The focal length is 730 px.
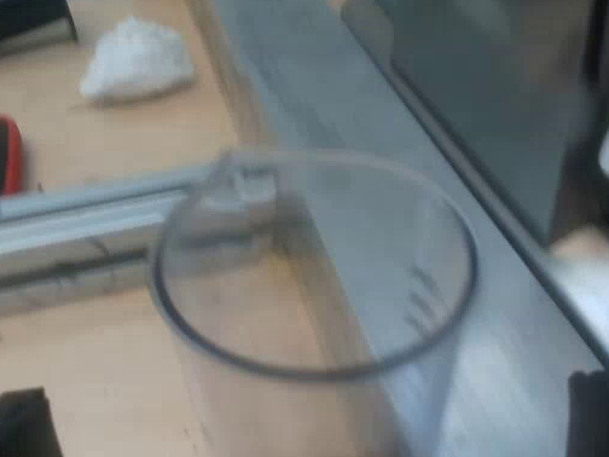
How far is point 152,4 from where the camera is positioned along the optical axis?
1.490ft

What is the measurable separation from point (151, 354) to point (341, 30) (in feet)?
0.518

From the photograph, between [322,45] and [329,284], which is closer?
[329,284]

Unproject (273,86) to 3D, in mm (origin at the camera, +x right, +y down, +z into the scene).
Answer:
(-12, -54, 282)

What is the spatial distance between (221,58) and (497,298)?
0.202 metres

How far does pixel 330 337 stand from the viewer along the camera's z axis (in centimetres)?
22.9

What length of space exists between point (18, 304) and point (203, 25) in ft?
0.637

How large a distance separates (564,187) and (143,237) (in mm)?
140

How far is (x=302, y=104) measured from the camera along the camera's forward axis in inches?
10.66

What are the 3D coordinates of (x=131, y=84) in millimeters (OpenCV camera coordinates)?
(-83, -69, 355)

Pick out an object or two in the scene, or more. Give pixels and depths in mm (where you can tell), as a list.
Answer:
- aluminium rail (25, 218): 258 mm
- crumpled white cloth (139, 61): 354 mm
- wooden table (48, 369): 241 mm
- measuring glass (375, 405)
- espresso machine (483, 91): 230 mm

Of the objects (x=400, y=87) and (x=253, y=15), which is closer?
(x=400, y=87)

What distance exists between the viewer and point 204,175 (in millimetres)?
273

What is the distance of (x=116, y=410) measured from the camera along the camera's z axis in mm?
228

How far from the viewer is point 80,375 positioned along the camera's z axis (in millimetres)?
239

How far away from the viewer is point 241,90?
312 mm

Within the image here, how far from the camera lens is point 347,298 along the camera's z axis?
197mm

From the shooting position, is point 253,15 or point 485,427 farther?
point 253,15
